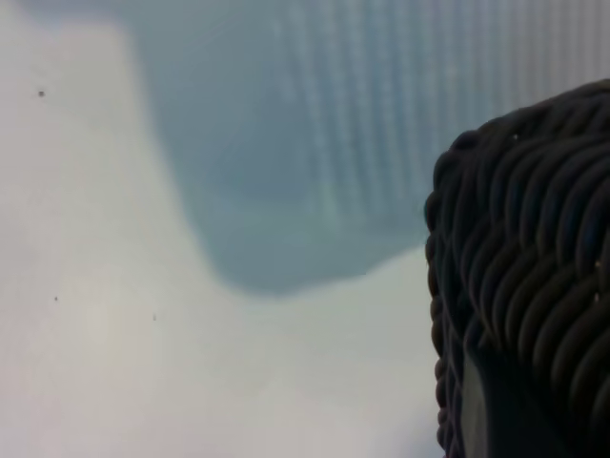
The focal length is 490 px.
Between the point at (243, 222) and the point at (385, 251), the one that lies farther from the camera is the point at (385, 251).
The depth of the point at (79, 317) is 16.5 centimeters.
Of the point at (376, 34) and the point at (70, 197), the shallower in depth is the point at (70, 197).
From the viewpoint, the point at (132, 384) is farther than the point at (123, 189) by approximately 2.8 centimeters.
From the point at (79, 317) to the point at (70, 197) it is 4.2 centimeters.
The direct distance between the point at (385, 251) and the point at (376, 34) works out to 9.7 centimeters.
